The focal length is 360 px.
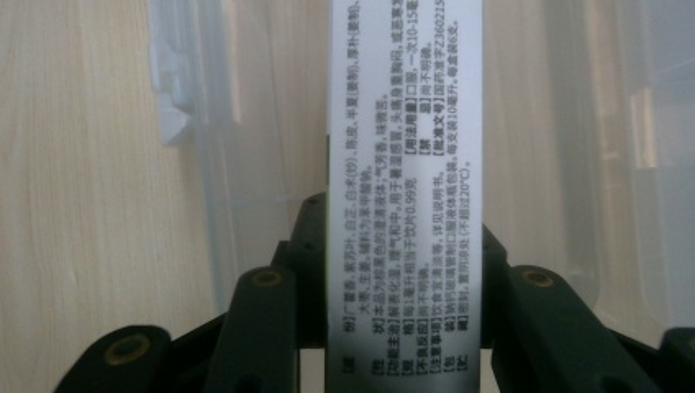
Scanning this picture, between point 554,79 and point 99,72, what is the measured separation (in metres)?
0.26

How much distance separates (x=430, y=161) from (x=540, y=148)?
169 millimetres

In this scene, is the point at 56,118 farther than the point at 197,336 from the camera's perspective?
Yes

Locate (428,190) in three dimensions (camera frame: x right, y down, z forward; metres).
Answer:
(0.016, -0.001, 0.069)

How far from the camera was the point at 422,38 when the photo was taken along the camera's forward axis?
0.07m

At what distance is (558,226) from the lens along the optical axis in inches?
8.18

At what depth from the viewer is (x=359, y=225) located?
0.224ft

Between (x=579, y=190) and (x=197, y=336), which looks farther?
(x=579, y=190)

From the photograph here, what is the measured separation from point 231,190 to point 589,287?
0.22 metres

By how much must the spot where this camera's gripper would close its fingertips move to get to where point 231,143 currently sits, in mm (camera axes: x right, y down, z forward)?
(-75, -37, 92)

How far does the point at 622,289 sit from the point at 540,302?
196 mm

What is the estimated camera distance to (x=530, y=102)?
20.5cm

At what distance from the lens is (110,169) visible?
0.667 ft

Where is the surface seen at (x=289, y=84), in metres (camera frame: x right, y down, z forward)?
(-0.033, -0.064, 0.203)

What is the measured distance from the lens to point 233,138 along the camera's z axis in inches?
8.03

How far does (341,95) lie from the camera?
0.07 meters

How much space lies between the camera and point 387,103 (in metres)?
0.07

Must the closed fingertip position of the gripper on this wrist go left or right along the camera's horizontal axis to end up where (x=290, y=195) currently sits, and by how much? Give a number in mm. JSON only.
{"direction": "left", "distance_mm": 41}

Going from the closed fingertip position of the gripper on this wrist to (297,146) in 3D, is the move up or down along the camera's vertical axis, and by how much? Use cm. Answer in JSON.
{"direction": "up", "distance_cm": 3.5}

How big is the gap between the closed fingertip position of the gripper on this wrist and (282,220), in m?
0.10

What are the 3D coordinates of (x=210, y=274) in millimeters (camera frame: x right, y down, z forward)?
(-79, 45, 207)

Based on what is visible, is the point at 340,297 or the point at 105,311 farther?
the point at 105,311

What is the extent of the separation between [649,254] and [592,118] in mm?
88

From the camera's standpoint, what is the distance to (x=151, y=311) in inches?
8.14

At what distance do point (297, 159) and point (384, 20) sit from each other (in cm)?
14.1
